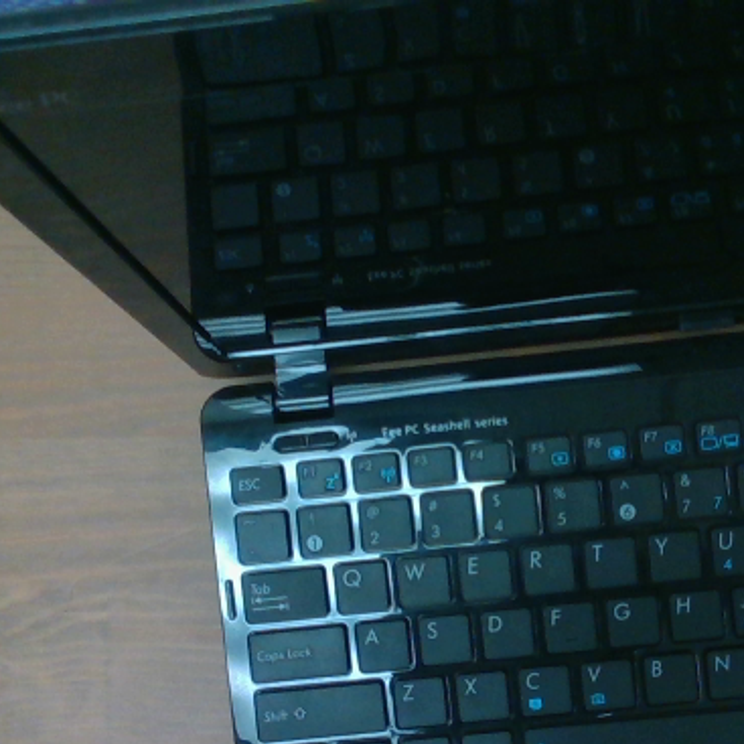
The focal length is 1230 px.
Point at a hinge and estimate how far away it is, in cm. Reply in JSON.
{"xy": [303, 386], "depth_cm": 35.0}
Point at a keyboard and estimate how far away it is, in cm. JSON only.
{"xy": [712, 568], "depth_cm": 34.1}
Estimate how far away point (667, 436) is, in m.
0.344
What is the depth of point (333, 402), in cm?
35.0
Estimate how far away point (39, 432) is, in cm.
37.9
